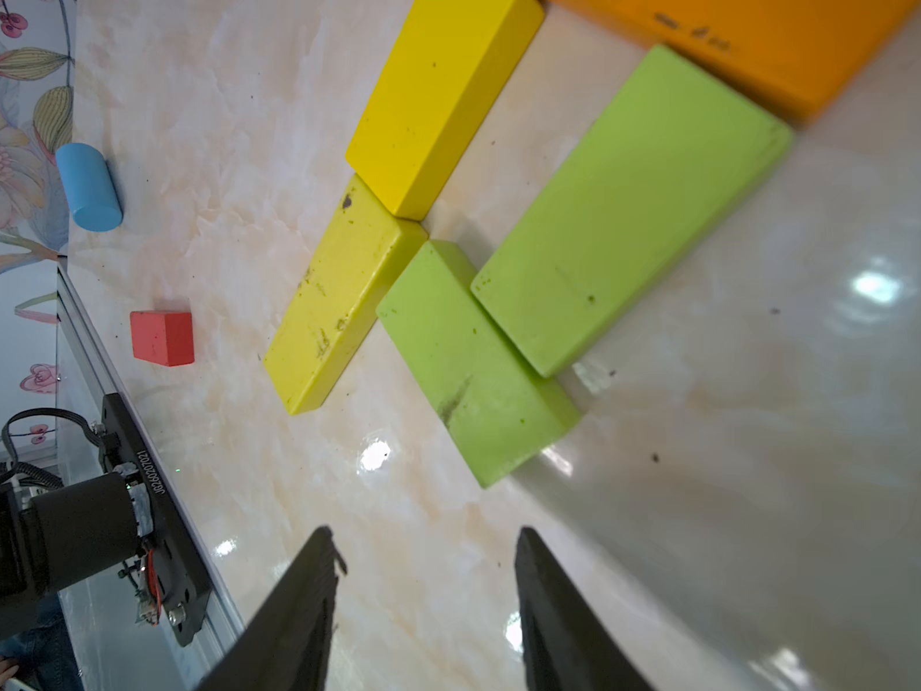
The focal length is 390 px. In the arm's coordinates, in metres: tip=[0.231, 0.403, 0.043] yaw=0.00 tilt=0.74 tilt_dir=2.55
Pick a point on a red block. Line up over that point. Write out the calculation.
Red block: pixel (159, 329)
Where the gripper would land: (496, 506)
Gap right in the picture ≈ -0.219 m
Gap up in the picture ≈ 0.042 m
Picture right, in the arm's axes = (cos(yaw), sin(yaw)) = (cos(0.00), sin(0.00)) = (1.000, 0.000)
Picture up, in the arm's axes = (-sin(yaw), cos(yaw)) = (0.000, 1.000)
Move = gap right * picture right + gap up * picture up = -0.219 * (1.000, 0.000) + 0.042 * (0.000, 1.000) = (-0.219, 0.042) m
Target = tip + move = (0.231, 0.403) + (-0.219, 0.042) = (0.012, 0.445) m
Length of the move = sqrt((-0.219)^2 + 0.042^2) = 0.223 m
Already lined up (within 0.02 m)? 0.223 >= 0.02, so no
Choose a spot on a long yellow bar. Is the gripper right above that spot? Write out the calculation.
Long yellow bar: pixel (368, 248)
Where the gripper would land: (496, 506)
Gap right in the picture ≈ -0.038 m
Gap up in the picture ≈ 0.074 m
Picture right, in the arm's axes = (cos(yaw), sin(yaw)) = (cos(0.00), sin(0.00)) = (1.000, 0.000)
Picture up, in the arm's axes = (-sin(yaw), cos(yaw)) = (0.000, 1.000)
Move = gap right * picture right + gap up * picture up = -0.038 * (1.000, 0.000) + 0.074 * (0.000, 1.000) = (-0.038, 0.074) m
Target = tip + move = (0.231, 0.403) + (-0.038, 0.074) = (0.193, 0.477) m
Length of the move = sqrt((-0.038)^2 + 0.074^2) = 0.083 m
Lined up (within 0.02 m)? 0.083 >= 0.02, so no
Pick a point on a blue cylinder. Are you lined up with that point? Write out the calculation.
Blue cylinder: pixel (86, 177)
Where the gripper would land: (496, 506)
Gap right in the picture ≈ -0.326 m
Gap up in the picture ≈ 0.142 m
Picture right, in the arm's axes = (cos(yaw), sin(yaw)) = (cos(0.00), sin(0.00)) = (1.000, 0.000)
Picture up, in the arm's axes = (-sin(yaw), cos(yaw)) = (0.000, 1.000)
Move = gap right * picture right + gap up * picture up = -0.326 * (1.000, 0.000) + 0.142 * (0.000, 1.000) = (-0.326, 0.142) m
Target = tip + move = (0.231, 0.403) + (-0.326, 0.142) = (-0.095, 0.545) m
Length of the move = sqrt((-0.326)^2 + 0.142^2) = 0.356 m
Lined up (within 0.02 m)? 0.356 >= 0.02, so no
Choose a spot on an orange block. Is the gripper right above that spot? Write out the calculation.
Orange block: pixel (786, 49)
Where the gripper would land: (496, 506)
Gap right in the picture ≈ 0.060 m
Gap up in the picture ≈ 0.097 m
Picture right, in the arm's axes = (cos(yaw), sin(yaw)) = (cos(0.00), sin(0.00)) = (1.000, 0.000)
Picture up, in the arm's axes = (-sin(yaw), cos(yaw)) = (0.000, 1.000)
Move = gap right * picture right + gap up * picture up = 0.060 * (1.000, 0.000) + 0.097 * (0.000, 1.000) = (0.060, 0.097) m
Target = tip + move = (0.231, 0.403) + (0.060, 0.097) = (0.291, 0.500) m
Length of the move = sqrt(0.060^2 + 0.097^2) = 0.114 m
Lined up (within 0.02 m)? 0.114 >= 0.02, so no
